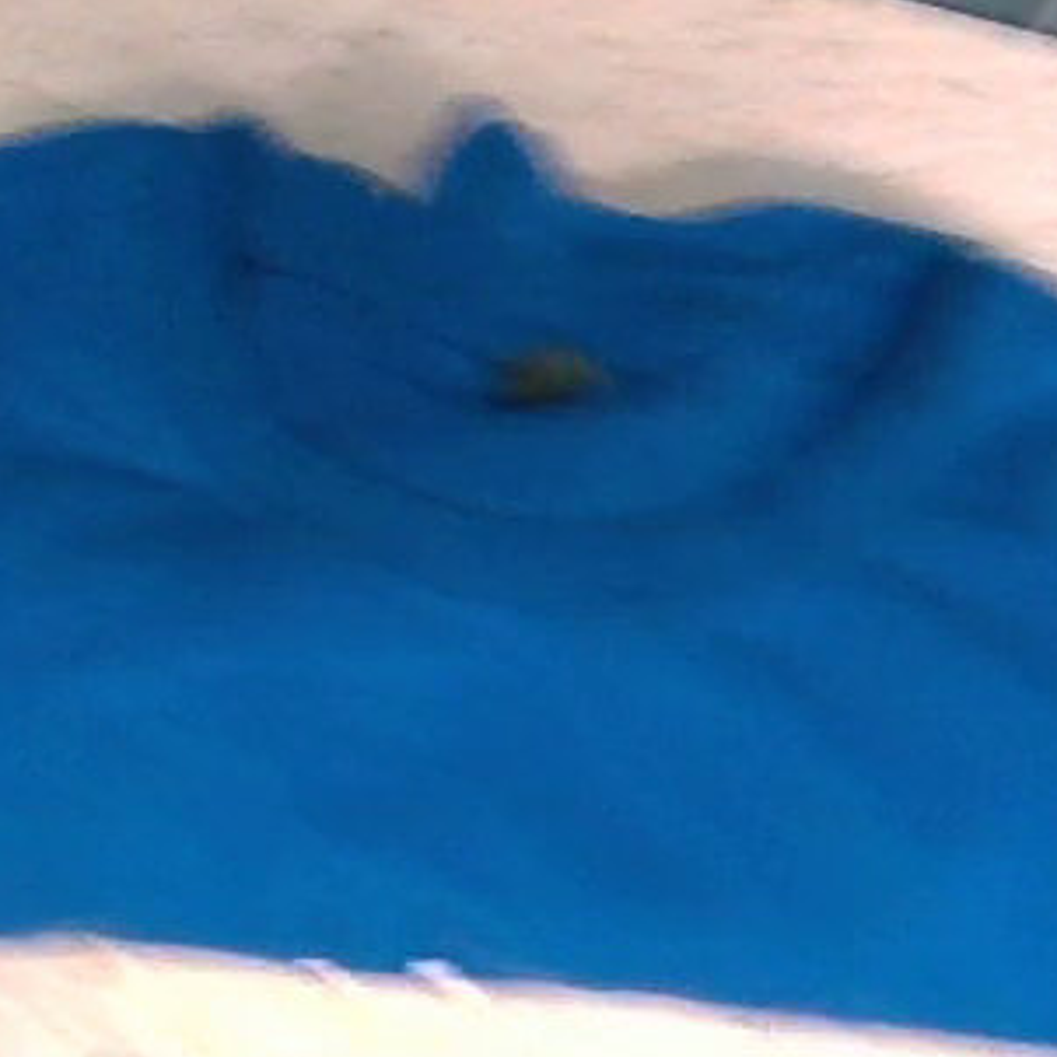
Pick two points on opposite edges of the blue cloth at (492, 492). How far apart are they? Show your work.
Actual size ≈ 16.1 cm
Opposite edges: (446, 962), (527, 143)
Size in the image = √((527 - 446)² + (962 - 143)²) = 823 px
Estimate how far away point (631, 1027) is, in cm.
27.1
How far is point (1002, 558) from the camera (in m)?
0.245
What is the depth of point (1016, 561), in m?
0.245
